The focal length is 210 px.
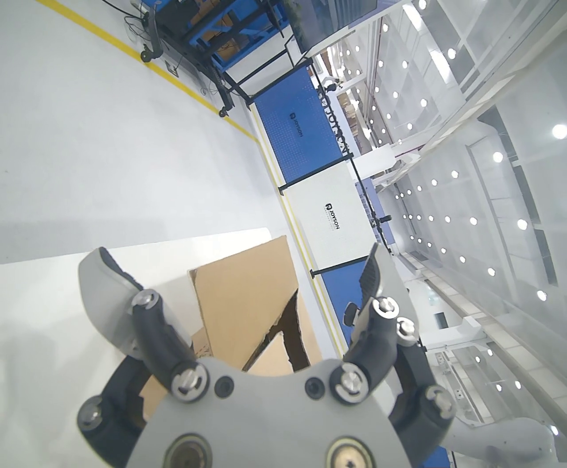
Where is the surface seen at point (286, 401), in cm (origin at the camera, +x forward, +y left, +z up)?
(5.6, -0.4, -4.5)

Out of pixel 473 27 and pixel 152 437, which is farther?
pixel 473 27

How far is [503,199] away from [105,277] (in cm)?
700.2

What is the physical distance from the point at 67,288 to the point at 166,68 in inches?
85.74

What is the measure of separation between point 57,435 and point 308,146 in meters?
3.288

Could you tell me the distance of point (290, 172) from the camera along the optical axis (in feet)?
10.365

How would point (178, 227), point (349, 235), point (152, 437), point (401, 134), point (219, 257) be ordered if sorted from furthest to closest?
point (401, 134)
point (349, 235)
point (178, 227)
point (219, 257)
point (152, 437)

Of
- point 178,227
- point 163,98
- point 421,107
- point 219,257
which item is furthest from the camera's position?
point 421,107

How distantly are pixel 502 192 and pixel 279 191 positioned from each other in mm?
5305

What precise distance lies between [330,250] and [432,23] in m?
4.875

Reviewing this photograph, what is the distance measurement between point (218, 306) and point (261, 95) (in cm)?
376.3

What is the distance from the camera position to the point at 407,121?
586.3 cm

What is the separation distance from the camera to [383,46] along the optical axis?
467.2 centimetres

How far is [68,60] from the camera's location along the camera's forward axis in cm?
93.3

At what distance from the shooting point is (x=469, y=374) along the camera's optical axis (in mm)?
4992

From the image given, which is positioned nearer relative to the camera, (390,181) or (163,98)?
(163,98)

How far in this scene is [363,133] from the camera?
6.549 metres

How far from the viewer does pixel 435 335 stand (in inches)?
214.01

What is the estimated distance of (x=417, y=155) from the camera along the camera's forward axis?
6.081 metres

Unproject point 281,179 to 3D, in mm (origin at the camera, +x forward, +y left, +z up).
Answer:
(3229, -165, 885)

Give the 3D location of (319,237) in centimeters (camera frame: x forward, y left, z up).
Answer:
(307.2, -70.0, 0.3)

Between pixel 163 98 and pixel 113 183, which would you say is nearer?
pixel 113 183

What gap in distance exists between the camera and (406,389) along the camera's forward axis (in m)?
0.069
